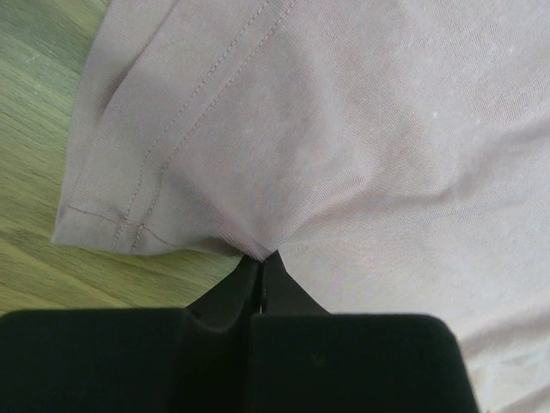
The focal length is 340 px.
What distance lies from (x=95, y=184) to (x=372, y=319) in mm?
116

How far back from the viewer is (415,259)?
175 mm

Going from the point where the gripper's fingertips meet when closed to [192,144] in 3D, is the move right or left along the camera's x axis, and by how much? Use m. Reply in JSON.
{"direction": "left", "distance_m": 0.025}

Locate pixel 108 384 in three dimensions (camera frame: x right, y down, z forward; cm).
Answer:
(-1.5, 1.5, 2.9)

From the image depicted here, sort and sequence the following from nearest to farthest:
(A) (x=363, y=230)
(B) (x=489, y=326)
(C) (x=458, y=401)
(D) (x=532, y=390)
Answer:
(C) (x=458, y=401)
(A) (x=363, y=230)
(B) (x=489, y=326)
(D) (x=532, y=390)

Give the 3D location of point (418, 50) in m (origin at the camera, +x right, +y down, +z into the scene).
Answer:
(0.053, -0.060, 0.126)

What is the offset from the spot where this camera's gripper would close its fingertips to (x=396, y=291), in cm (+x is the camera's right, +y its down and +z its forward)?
(7.2, 2.5, 3.4)

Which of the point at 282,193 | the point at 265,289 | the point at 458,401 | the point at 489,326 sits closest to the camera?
the point at 458,401

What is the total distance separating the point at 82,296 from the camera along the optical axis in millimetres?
140

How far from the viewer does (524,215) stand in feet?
0.584

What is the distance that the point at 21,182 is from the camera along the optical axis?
0.114m

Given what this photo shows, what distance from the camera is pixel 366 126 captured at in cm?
13.5

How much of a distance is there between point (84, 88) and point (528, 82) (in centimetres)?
17.3

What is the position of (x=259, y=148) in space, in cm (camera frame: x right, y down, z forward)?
(-0.7, -2.4, 12.8)

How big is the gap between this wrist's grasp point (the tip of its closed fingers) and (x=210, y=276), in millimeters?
26

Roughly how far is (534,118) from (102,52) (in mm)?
178

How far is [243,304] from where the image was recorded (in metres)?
0.083

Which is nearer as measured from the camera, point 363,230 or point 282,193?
point 282,193

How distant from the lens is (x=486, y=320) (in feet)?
0.703

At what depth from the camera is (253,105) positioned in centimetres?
12.1

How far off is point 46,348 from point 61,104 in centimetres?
10.0

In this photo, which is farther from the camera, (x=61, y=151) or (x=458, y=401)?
(x=61, y=151)

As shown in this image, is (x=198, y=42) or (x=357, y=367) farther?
(x=198, y=42)

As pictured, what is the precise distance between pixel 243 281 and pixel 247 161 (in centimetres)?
5.0

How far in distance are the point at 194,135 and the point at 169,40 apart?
1.23 inches

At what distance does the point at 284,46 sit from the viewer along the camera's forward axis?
4.50 inches

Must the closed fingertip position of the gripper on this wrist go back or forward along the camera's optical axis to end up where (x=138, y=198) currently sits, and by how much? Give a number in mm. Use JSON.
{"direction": "back", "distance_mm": 23}
